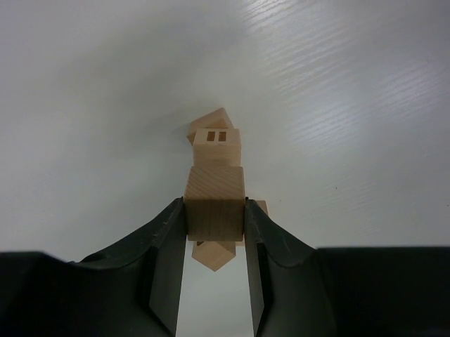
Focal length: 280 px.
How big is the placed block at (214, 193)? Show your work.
Physical size ≈ 3.9 cm
Opposite edges: (214, 166), (214, 240)
Apparent size = 240 − 166 = 74 px
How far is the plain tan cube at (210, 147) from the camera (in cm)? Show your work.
Physical size ≈ 2.9 cm
Opposite edges: (193, 147), (240, 147)
Apparent size = 240 − 193 = 47 px
Distance = focal length × physical size ÷ apparent size = 280 × 2.9 ÷ 47 = 17.3 cm
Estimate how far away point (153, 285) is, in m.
0.078
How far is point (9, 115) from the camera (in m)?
0.217
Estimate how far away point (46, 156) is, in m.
0.235
